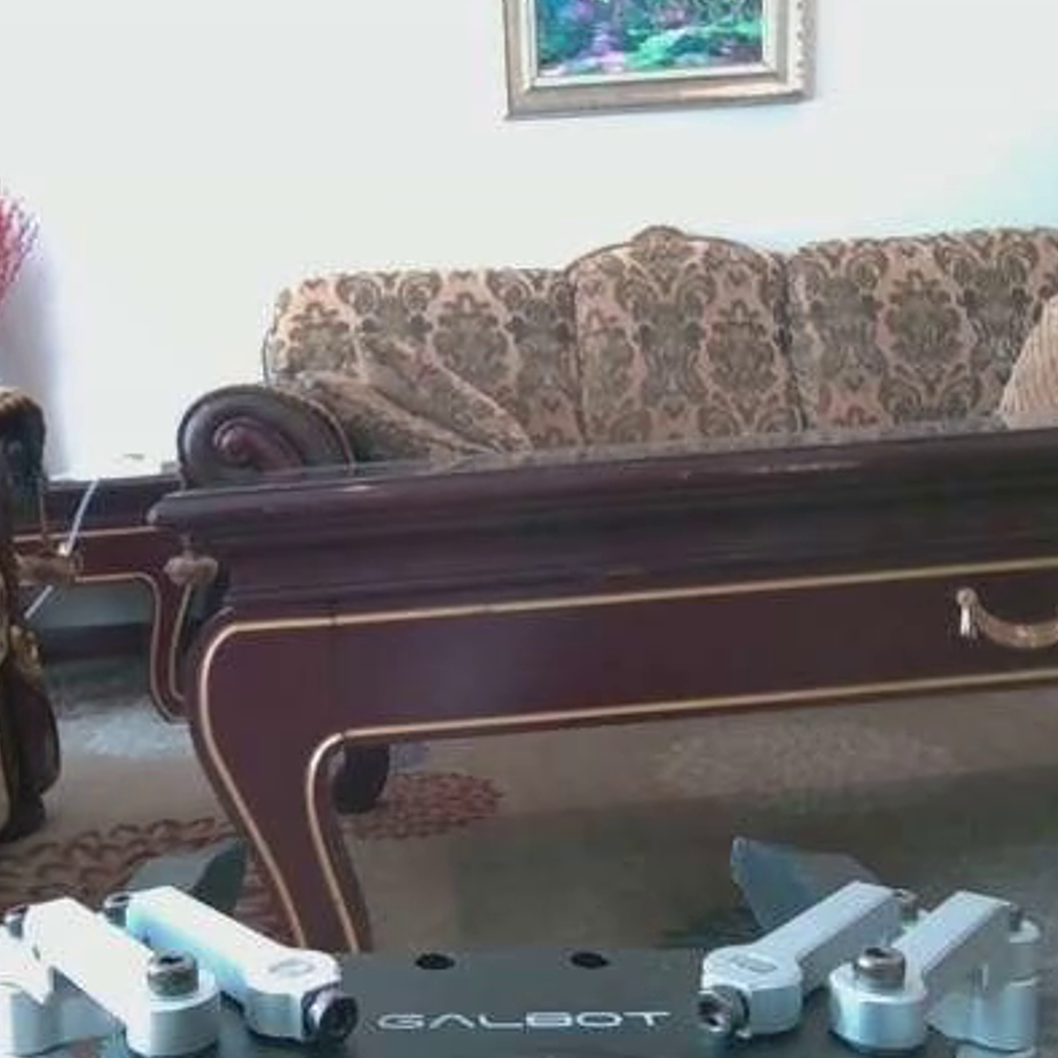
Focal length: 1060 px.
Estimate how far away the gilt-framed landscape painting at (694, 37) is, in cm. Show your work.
Physical span ≈ 79.5 cm
Edges: (506, 37), (806, 37)
Span in pixels = 806 − 506 = 300 px
Depth = focal length × physical span / span in pixels = 1060 × 79.5 / 300 = 280.9 cm
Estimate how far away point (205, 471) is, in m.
2.005
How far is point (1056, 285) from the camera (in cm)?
258.9
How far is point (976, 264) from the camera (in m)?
2.594
